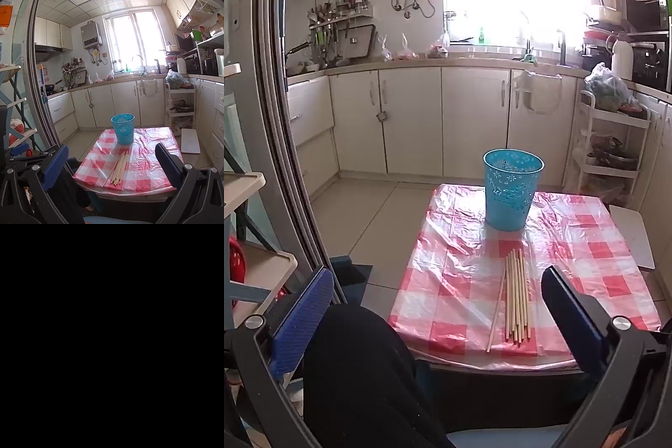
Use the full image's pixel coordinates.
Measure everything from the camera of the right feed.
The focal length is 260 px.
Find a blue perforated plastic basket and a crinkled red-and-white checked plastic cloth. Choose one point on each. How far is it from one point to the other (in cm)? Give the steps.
Blue perforated plastic basket: pixel (514, 196), depth ≈ 52.9 cm
Crinkled red-and-white checked plastic cloth: pixel (597, 258), depth ≈ 48.1 cm
Gap in the image plane ≈ 23.9 cm
Depth gap = 52.9 − 48.1 = 4.8 cm
Straight-line distance = √(gap in the image plane² + depth gap²) = √(23.9² + 4.8²) = 24.4 cm
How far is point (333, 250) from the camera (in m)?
1.160
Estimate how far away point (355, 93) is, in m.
1.434
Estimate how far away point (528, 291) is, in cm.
42.9
